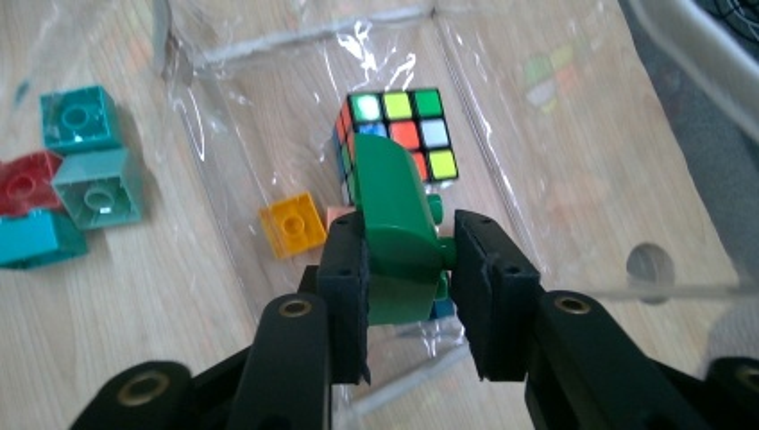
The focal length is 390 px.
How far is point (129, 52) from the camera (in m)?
0.240
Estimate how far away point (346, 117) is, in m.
0.216
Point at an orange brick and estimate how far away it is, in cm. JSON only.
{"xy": [292, 223], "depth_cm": 22.9}
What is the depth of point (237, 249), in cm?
23.8
